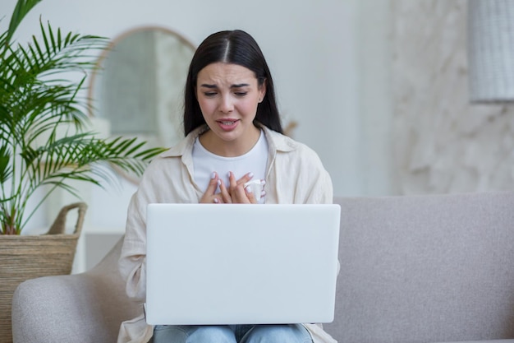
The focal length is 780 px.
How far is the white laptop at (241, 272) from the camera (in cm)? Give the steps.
Endpoints: (145, 264), (339, 264)
True span ≈ 37.8 cm
Span in pixels = 339 - 145 = 194 px
Distance = focal length · true span / span in pixels = 780 · 37.8 / 194 = 152.0 cm
